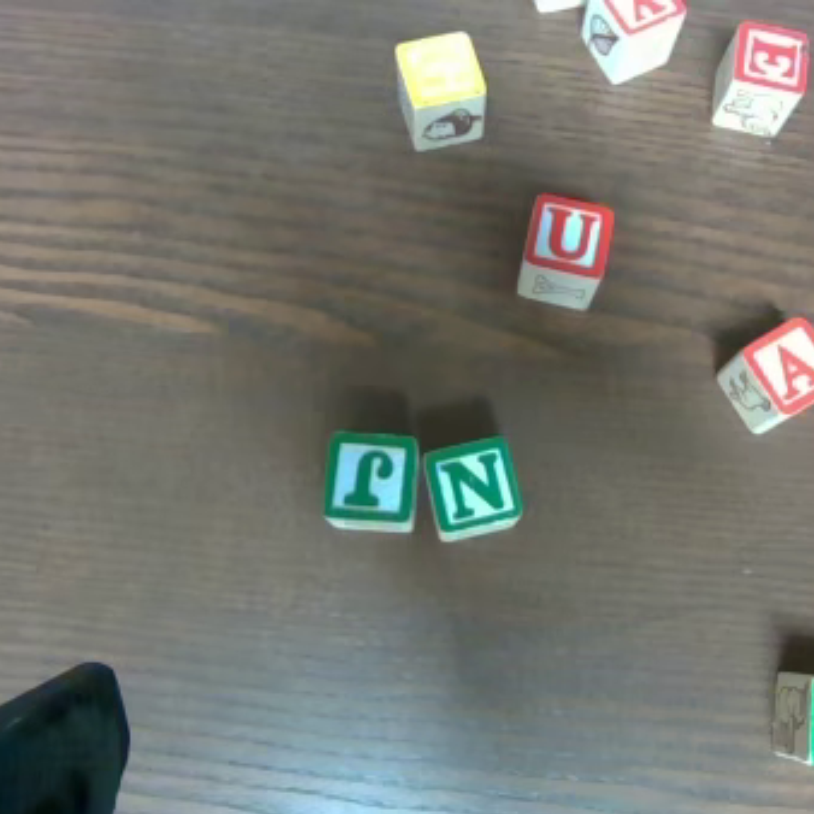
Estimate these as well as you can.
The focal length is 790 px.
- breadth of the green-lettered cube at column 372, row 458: 0.029 m.
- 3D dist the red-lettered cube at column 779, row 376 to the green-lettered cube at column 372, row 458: 0.149 m.
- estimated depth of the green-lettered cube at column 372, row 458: 0.268 m.
